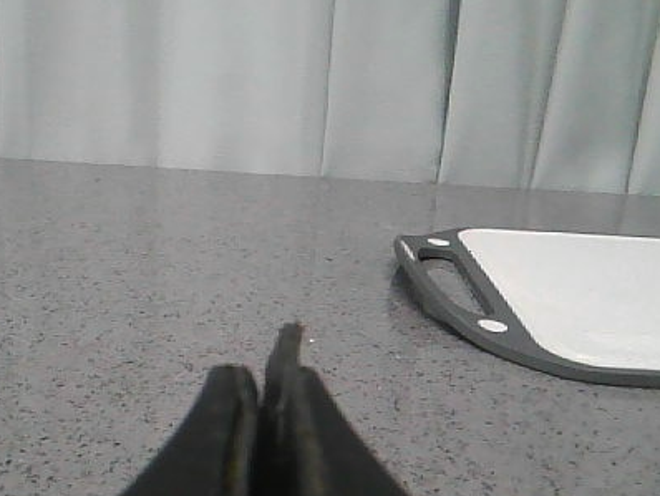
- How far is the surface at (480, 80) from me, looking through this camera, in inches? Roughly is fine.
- 30 in
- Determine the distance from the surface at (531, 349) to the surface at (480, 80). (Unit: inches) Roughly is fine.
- 16 in
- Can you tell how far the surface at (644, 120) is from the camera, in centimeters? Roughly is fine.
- 81 cm
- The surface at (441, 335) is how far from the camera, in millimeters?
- 443 mm
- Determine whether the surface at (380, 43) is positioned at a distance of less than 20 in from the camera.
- no
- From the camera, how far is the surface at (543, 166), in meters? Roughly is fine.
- 0.81 m
